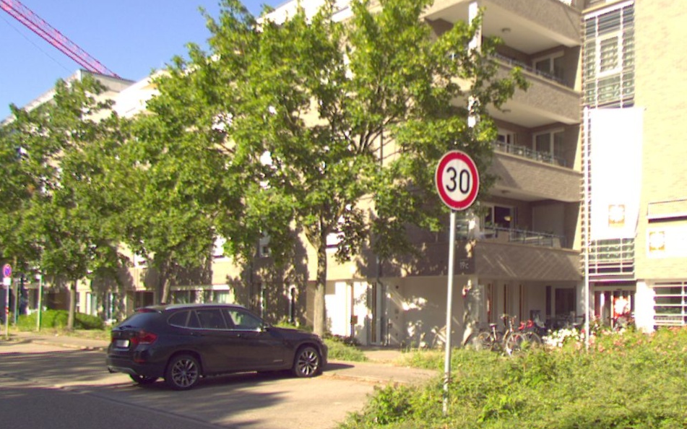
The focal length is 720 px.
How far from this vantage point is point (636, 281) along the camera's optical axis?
24.3m

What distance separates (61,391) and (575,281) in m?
18.2

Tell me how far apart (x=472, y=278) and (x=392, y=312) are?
12.9 feet

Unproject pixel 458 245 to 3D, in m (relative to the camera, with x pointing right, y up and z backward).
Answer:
(3.67, -0.95, -22.75)

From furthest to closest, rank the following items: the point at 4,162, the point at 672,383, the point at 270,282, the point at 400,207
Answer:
the point at 4,162 → the point at 270,282 → the point at 400,207 → the point at 672,383

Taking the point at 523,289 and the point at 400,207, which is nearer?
the point at 400,207

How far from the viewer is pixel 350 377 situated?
14.2m

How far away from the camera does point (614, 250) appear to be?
25365 mm

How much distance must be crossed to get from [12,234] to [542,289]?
22.0 meters

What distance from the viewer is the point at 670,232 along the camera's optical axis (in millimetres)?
23445

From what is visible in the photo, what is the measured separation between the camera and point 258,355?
13978 mm

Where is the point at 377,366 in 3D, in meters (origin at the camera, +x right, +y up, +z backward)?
(0.79, -3.42, -16.38)

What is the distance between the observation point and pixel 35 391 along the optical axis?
13.6 m

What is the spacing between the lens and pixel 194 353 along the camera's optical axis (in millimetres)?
13132

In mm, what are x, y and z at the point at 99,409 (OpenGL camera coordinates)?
(-3628, -2847, -10796)

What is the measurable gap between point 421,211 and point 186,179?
7378 mm

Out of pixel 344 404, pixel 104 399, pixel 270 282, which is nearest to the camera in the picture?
pixel 344 404

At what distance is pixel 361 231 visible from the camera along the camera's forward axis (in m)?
21.5

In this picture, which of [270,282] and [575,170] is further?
[270,282]

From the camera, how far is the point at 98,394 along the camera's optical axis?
12.9 metres

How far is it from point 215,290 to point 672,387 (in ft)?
97.0

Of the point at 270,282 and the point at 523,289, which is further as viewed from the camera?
the point at 270,282

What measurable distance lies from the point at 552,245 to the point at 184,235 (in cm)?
1308
